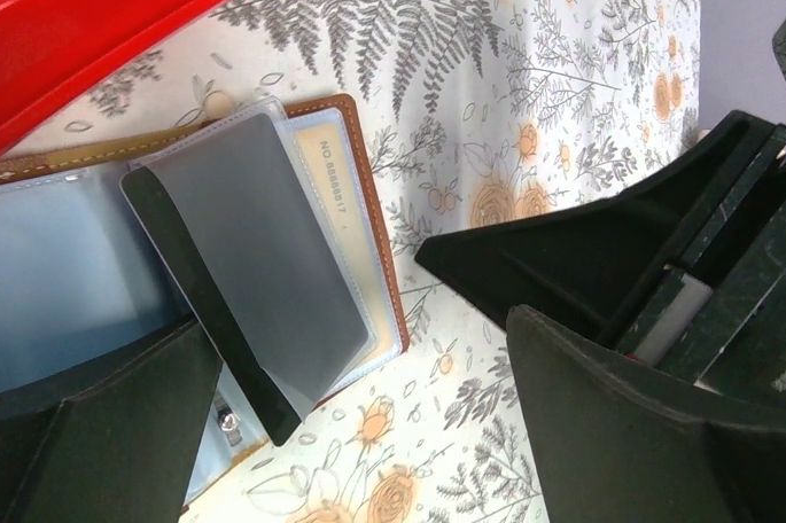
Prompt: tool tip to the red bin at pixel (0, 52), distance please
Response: roughly 10.5 centimeters

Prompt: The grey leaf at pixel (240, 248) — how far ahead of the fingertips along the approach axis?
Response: roughly 0.5 centimeters

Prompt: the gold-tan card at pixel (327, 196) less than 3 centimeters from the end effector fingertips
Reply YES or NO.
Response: NO

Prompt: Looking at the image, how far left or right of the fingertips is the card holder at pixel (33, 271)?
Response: left: 7.6 centimeters

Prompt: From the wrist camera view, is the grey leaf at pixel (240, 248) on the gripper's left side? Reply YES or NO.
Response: YES

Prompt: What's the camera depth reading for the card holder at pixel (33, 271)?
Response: roughly 11.3 centimeters

